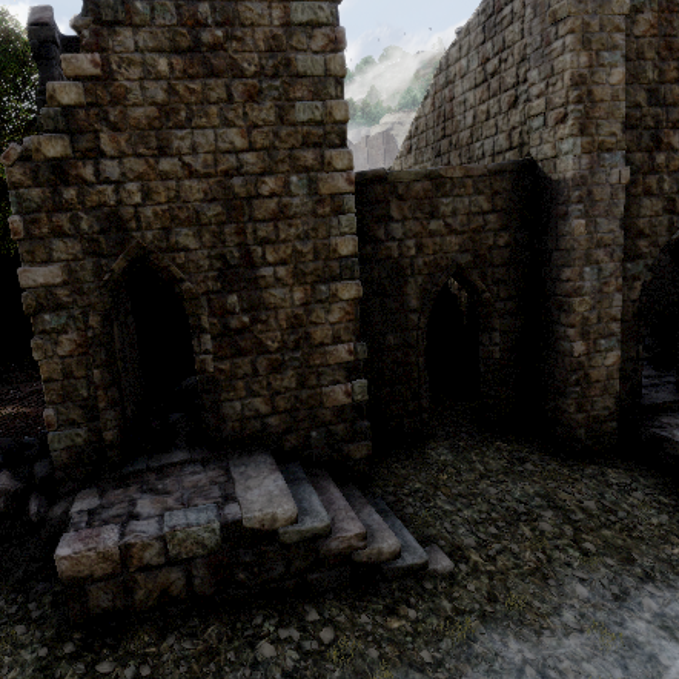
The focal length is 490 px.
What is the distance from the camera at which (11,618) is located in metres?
6.82

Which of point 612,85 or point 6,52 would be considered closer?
point 6,52

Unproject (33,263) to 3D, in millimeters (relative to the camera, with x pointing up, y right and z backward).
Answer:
(1293, -5202, -7719)

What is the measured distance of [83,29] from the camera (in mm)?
7367

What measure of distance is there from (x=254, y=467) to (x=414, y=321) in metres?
5.04

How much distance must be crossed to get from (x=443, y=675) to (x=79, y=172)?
928cm

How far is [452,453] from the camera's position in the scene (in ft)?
38.9

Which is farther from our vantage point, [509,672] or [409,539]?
[409,539]

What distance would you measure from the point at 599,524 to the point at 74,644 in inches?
364

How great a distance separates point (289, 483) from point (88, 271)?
514 centimetres

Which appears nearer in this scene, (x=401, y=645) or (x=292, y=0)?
(x=401, y=645)

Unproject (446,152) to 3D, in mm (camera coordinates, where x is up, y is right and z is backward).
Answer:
(5887, 3253, -15675)

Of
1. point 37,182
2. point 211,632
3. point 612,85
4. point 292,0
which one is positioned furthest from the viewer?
point 612,85

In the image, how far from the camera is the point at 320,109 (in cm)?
885

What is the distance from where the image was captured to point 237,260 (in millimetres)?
8865

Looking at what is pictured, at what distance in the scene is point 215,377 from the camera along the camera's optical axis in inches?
359

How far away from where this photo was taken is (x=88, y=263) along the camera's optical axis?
8.02 metres

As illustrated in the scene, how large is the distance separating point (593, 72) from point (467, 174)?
2980 mm

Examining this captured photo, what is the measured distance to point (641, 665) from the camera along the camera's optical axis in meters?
7.53

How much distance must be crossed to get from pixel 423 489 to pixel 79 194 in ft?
28.5

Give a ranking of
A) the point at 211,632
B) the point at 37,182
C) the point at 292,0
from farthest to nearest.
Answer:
1. the point at 292,0
2. the point at 37,182
3. the point at 211,632

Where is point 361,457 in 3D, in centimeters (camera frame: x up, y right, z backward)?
(-240, 39, -1038)

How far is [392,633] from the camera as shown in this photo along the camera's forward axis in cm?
744
